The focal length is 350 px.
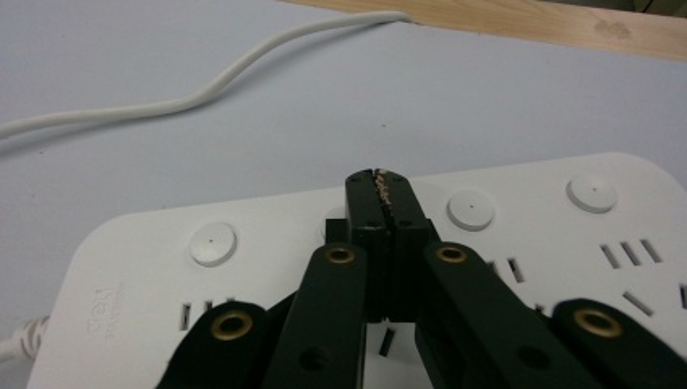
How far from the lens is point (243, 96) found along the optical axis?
207mm

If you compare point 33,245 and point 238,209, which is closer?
point 238,209

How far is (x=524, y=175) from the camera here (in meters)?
0.125

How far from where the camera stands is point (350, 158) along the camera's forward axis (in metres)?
0.175

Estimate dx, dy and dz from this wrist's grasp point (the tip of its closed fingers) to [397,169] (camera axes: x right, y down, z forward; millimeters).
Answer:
(17, -18, 57)

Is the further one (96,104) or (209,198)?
(96,104)

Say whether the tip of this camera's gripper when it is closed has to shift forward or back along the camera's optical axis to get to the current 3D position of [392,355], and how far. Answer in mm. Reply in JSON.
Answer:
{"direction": "back", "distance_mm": 22}

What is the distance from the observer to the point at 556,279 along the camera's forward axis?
102mm

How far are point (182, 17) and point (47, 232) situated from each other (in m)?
0.195

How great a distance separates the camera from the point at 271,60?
22.8 centimetres

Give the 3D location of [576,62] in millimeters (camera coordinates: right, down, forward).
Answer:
(142, -80, 213)

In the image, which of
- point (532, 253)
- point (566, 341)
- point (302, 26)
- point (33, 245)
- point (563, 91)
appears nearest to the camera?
point (566, 341)

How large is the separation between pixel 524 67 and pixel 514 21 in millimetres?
90

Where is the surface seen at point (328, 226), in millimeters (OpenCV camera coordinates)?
(-4, 9, 96)

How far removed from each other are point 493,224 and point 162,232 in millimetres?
108

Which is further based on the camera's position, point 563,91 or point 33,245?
point 563,91

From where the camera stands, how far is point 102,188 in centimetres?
16.9

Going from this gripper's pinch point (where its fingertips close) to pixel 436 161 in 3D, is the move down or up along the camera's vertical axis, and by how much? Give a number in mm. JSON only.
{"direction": "up", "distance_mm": 23}

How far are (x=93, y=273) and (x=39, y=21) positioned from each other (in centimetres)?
29.0

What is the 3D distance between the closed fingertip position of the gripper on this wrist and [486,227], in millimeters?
38

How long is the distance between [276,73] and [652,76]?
0.221 meters

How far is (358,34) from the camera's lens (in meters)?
0.239

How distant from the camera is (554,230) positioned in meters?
0.111

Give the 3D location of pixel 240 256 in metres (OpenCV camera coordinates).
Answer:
(-0.032, 0.020, 0.110)

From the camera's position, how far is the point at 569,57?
0.708 feet

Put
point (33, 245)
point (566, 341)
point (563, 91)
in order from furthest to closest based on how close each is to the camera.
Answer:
point (563, 91) > point (33, 245) > point (566, 341)
